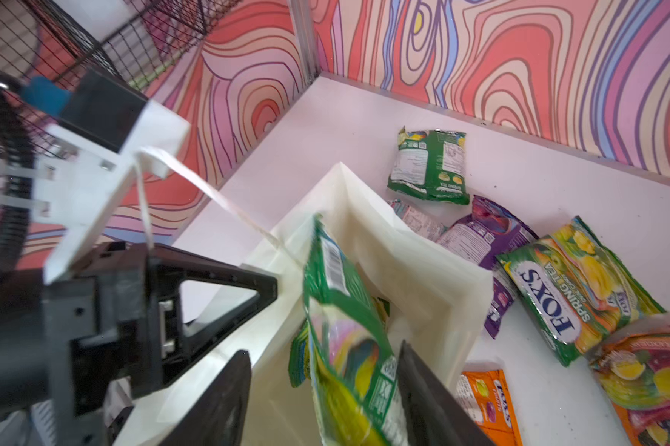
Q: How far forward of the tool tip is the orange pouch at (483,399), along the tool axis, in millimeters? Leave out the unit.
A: 115
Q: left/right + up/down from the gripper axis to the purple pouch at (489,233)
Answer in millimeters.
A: right: 235, down: 89
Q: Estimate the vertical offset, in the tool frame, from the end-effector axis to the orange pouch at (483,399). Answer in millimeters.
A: down: 217
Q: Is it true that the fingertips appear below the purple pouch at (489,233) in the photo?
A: yes
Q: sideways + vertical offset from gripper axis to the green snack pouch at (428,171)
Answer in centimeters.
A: right: 18.4, down: 4.1
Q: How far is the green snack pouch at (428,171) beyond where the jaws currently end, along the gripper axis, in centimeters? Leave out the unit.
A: 37.2
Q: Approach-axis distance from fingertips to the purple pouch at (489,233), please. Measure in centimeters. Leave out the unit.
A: 25.4
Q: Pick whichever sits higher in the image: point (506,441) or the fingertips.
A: the fingertips
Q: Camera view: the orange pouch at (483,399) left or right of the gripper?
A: right
